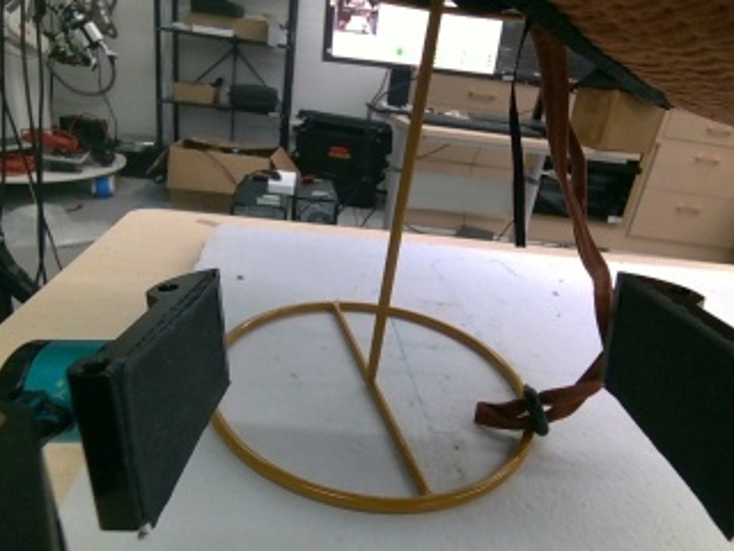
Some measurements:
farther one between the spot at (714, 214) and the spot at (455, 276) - The spot at (714, 214)
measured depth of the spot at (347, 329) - 290 millimetres
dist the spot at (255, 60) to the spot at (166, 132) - 712 millimetres
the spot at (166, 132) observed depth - 3070 millimetres
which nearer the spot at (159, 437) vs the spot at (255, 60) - The spot at (159, 437)
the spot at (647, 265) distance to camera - 507 millimetres
